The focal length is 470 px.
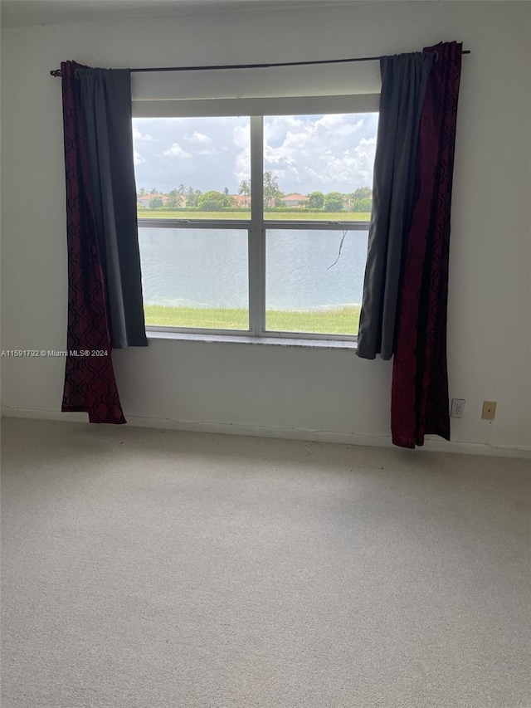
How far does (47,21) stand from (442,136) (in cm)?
223

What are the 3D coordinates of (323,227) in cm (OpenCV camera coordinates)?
(33, -72, 267)

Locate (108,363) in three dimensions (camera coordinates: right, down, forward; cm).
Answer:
(-95, 6, 283)

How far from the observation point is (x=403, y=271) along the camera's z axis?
245cm

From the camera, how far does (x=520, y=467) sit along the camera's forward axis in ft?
8.48

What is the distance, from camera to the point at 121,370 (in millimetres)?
3004

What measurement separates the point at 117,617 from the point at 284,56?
2649mm

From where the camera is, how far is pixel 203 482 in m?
2.43

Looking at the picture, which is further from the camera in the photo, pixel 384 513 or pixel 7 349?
pixel 7 349

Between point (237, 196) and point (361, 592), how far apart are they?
212 cm

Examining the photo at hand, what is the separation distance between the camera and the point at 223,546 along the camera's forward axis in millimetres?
1958

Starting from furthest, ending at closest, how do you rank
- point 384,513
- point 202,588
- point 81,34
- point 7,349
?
point 7,349 → point 81,34 → point 384,513 → point 202,588

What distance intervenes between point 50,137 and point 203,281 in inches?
47.7

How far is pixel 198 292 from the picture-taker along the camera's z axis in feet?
9.62

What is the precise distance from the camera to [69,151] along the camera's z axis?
2596 millimetres

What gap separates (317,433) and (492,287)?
1.28 metres

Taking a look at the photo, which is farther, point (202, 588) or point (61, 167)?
point (61, 167)

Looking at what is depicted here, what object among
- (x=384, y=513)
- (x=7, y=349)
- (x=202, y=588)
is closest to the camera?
(x=202, y=588)

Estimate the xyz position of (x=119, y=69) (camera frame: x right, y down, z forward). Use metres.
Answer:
(-0.80, -1.55, 2.55)

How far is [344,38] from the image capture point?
2.38 m

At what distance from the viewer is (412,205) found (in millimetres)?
2375

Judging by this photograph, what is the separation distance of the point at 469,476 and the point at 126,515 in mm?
1748

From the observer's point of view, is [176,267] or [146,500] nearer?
[146,500]
